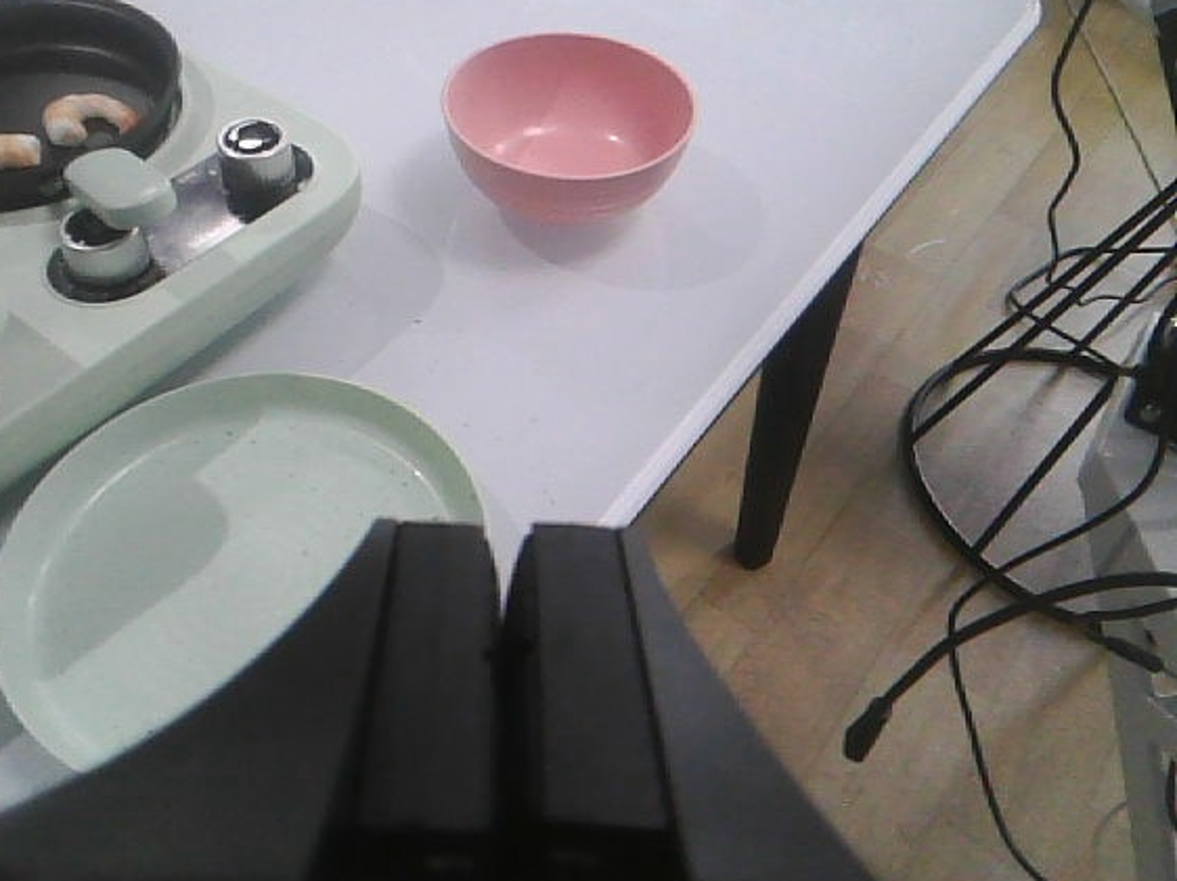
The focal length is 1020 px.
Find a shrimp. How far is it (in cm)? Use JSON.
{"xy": [76, 107], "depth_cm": 50.9}
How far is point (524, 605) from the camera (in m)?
0.10
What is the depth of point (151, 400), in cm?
43.9
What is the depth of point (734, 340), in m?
0.51
